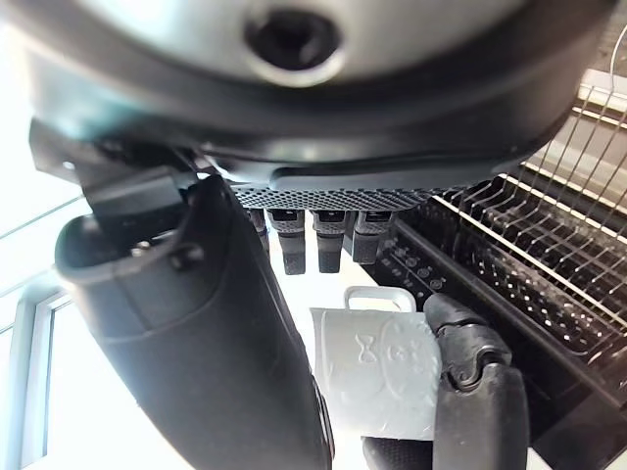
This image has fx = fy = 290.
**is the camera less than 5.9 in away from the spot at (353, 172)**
Yes

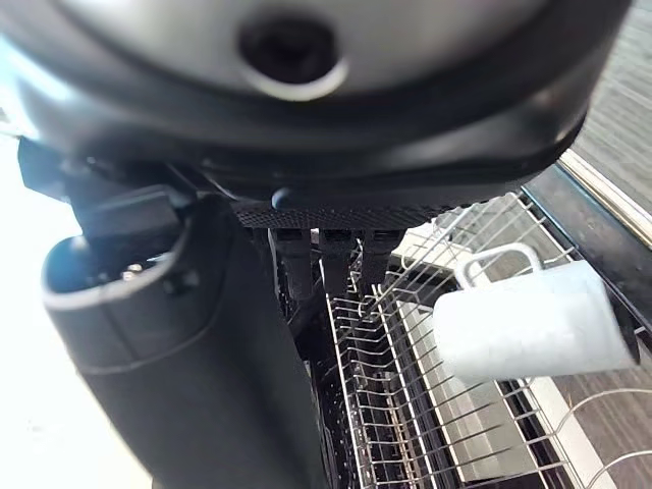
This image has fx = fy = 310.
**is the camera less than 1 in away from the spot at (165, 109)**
No

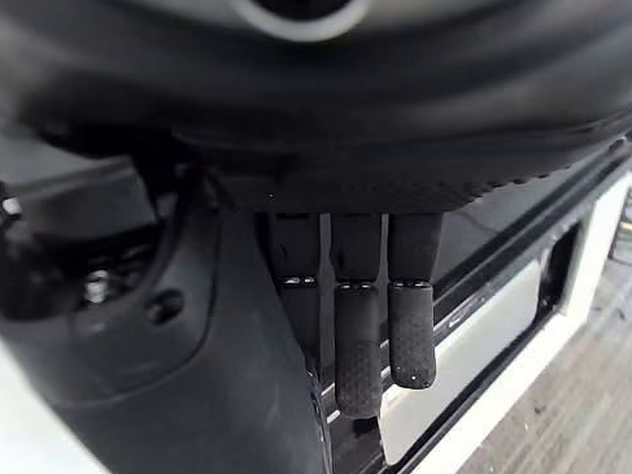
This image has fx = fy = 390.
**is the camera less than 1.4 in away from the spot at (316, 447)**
No

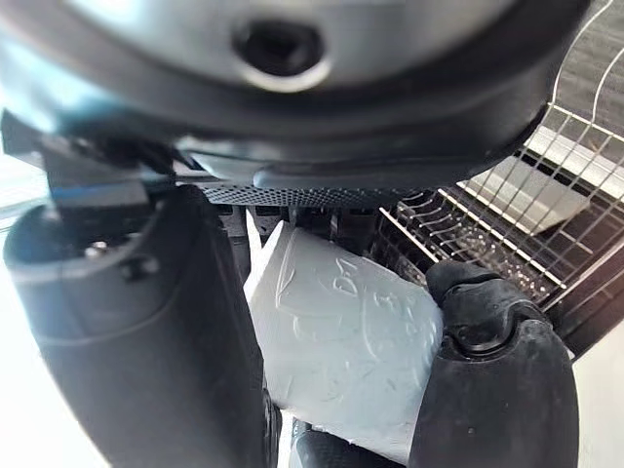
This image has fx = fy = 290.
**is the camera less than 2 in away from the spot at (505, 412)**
No

